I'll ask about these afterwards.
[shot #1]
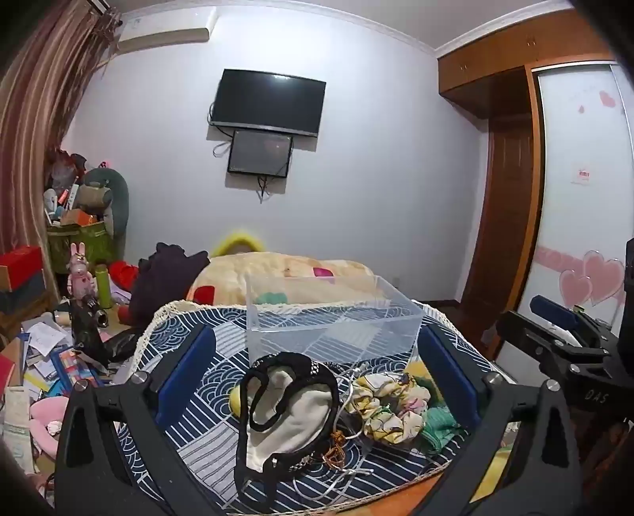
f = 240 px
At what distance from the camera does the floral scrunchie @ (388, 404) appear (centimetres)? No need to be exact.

21 cm.

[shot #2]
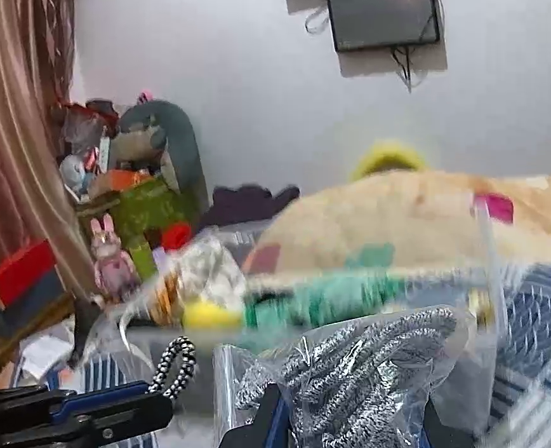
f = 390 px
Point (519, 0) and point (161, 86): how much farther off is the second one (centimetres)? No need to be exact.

78 cm.

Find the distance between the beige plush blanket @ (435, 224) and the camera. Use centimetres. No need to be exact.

64 cm.

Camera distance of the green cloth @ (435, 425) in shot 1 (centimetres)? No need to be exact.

18 cm.

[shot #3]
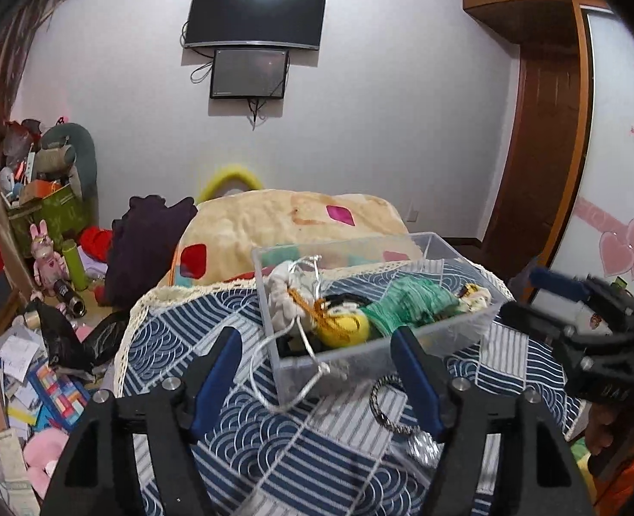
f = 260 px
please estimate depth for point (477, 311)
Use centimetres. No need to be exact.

22 cm.

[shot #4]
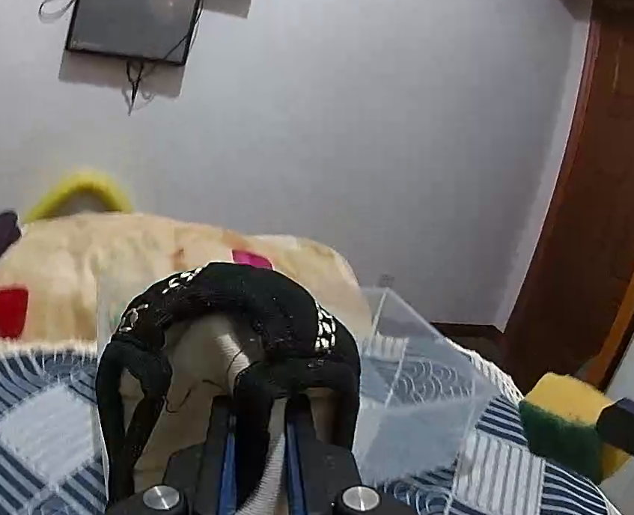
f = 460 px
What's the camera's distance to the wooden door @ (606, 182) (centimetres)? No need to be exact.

188 cm.

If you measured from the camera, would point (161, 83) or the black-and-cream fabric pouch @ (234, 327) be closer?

The black-and-cream fabric pouch @ (234, 327).

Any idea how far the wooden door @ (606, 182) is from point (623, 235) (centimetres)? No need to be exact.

28 cm.

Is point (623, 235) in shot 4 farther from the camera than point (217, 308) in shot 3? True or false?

True.

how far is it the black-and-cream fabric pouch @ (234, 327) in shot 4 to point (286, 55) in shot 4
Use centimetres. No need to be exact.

159 cm.

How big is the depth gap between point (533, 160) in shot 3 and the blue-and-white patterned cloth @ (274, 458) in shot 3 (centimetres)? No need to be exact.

127 cm.

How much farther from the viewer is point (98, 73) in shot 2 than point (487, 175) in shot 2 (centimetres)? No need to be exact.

60 cm.

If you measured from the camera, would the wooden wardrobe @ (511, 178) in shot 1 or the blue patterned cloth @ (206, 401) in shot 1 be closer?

The blue patterned cloth.

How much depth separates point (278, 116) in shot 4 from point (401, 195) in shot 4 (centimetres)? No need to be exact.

33 cm.

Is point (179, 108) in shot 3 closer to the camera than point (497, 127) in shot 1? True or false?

True.

